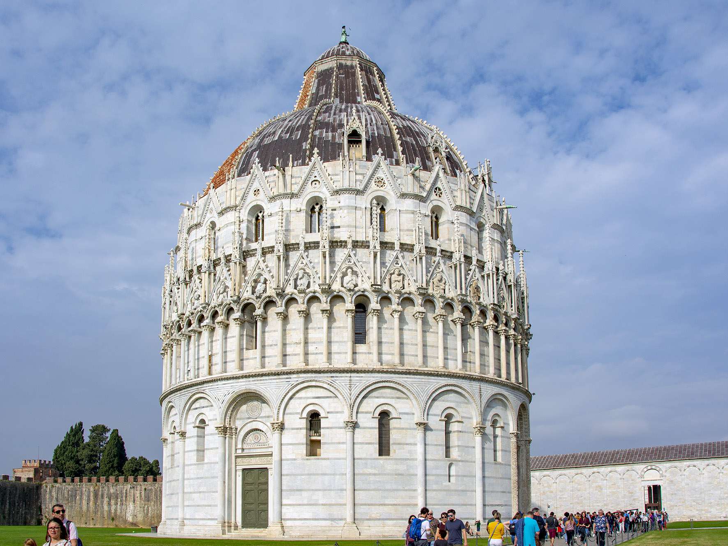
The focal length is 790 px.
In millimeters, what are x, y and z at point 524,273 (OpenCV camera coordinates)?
(9356, 21, 45934)

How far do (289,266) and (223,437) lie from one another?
29.4 feet

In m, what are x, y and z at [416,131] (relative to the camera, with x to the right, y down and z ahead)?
(3.02, -8.21, 45.47)

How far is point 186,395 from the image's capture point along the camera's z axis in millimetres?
40821

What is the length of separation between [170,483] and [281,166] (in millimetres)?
17966

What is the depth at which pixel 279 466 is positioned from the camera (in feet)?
120

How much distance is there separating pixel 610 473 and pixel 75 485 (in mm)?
46012

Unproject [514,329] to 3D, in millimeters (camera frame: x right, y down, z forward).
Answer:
(8201, 3099, 43017)

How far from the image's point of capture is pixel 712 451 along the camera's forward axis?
207 ft

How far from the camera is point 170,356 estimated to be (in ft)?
145

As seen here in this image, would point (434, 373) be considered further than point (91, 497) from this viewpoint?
No

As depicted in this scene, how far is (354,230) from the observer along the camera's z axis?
3984 centimetres

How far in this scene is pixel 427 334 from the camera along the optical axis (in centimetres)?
3897

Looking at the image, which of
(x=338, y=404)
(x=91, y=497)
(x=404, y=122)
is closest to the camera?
(x=338, y=404)

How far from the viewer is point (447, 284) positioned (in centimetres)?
3992

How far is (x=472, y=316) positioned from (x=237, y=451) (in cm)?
1359

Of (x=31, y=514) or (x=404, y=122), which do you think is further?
(x=31, y=514)

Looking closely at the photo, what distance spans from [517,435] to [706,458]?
28900mm

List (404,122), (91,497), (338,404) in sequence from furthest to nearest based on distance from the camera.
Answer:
(91,497), (404,122), (338,404)

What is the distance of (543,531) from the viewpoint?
28078 millimetres

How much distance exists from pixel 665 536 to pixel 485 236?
17680 millimetres

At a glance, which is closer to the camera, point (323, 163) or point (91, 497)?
point (323, 163)

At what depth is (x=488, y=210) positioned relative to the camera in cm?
4457
